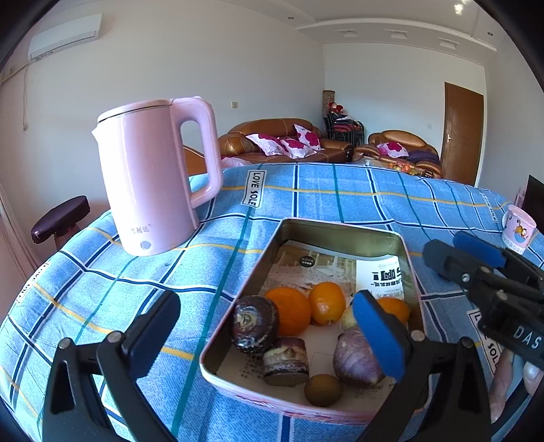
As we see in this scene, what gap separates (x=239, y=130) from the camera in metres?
2.349

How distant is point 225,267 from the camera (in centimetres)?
23.8

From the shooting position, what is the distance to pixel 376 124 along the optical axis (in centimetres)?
328.0

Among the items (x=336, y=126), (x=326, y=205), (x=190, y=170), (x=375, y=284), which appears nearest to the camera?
(x=375, y=284)

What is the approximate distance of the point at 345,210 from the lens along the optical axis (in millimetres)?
339

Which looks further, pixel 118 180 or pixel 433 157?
pixel 433 157

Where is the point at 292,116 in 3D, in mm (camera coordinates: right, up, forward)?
(445, 1992, 3151)

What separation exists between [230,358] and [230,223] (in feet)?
0.692

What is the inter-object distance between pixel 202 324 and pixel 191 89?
2505 mm

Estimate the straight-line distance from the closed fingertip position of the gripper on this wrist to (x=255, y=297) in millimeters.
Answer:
18

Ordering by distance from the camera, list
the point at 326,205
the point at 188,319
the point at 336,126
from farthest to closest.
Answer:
the point at 336,126
the point at 326,205
the point at 188,319

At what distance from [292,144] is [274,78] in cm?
134.0

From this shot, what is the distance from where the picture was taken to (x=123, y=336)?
0.202 feet

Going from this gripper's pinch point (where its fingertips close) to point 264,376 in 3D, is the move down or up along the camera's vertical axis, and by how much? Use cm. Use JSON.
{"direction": "down", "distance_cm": 6.1}

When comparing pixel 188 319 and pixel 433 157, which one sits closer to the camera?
pixel 188 319

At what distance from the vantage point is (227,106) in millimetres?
2265

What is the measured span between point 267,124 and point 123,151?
2739mm

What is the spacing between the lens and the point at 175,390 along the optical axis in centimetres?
11.3

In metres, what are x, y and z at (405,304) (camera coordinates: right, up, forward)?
(0.121, -0.062, 0.143)

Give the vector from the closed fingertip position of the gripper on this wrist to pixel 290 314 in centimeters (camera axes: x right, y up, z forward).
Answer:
(1.8, -2.7, 1.7)

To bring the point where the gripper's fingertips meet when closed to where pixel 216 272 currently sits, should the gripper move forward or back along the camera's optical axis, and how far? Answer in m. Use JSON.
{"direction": "forward", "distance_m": 0.099}

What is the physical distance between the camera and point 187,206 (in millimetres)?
301

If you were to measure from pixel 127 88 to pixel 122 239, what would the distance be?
6.853 feet

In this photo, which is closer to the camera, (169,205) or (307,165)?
(169,205)

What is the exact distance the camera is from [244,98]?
7.838 feet

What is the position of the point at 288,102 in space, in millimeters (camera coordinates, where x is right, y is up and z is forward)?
(373, 2188, 2982)

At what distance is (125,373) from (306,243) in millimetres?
245
